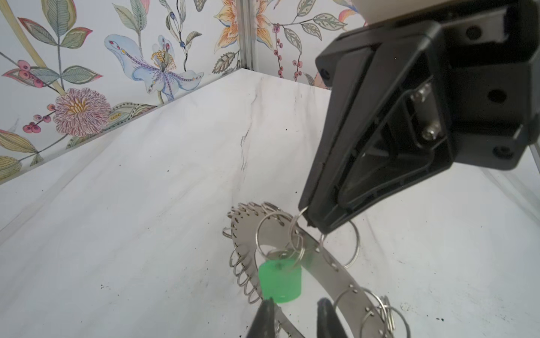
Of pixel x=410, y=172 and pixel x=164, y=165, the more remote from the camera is pixel x=164, y=165.
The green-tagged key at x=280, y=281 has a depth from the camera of 12.4 cm.
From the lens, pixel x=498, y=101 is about 9.6 cm away.
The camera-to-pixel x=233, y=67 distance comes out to 78.6 cm.
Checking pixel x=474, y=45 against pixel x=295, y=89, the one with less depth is pixel x=474, y=45.
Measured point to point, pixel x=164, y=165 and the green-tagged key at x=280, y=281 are 33.9 cm apart.
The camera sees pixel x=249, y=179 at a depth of 38.5 cm.
